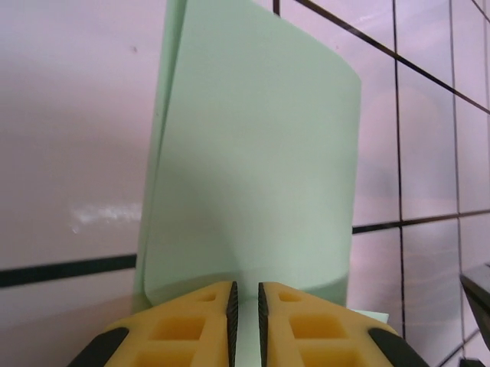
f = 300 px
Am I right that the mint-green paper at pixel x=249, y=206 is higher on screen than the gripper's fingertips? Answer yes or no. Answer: Yes.
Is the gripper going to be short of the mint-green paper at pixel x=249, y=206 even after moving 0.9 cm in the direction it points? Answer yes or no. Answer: Yes.
